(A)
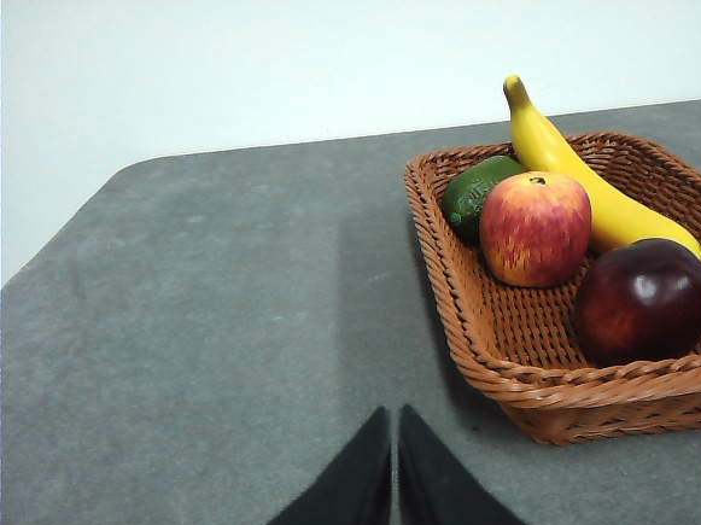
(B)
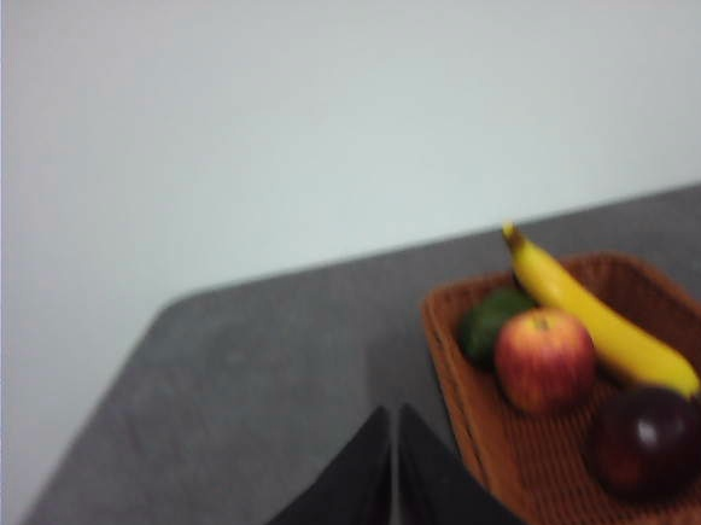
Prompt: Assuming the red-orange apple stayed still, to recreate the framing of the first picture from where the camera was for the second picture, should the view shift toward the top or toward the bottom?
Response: toward the bottom

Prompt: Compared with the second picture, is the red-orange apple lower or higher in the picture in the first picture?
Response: higher

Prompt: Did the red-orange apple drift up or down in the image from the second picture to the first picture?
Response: up

